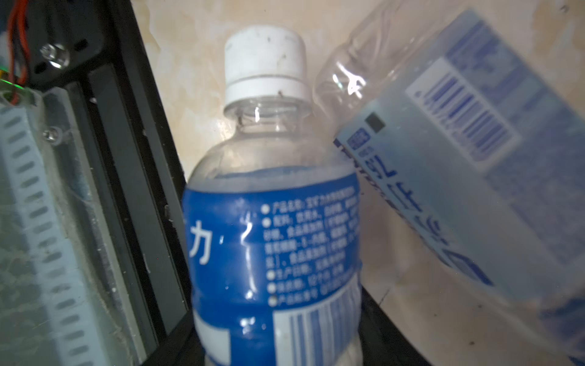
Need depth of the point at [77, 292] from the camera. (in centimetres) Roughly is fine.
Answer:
~15 cm
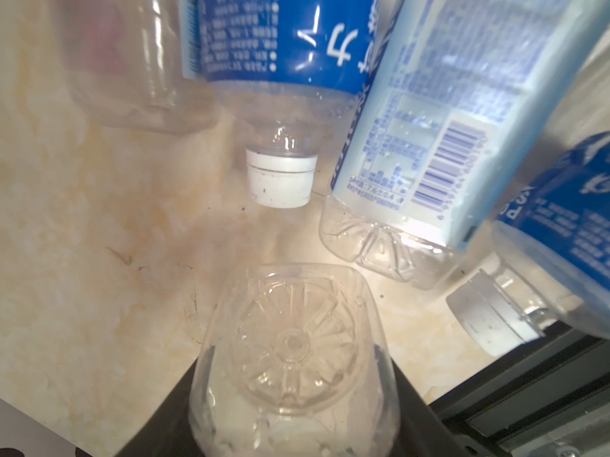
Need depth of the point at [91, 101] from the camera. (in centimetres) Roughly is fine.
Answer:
~14 cm
